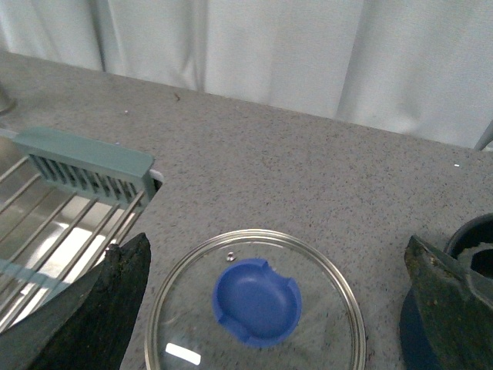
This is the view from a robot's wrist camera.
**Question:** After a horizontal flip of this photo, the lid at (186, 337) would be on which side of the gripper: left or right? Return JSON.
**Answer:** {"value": "right"}

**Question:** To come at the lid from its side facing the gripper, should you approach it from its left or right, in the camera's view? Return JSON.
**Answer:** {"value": "right"}

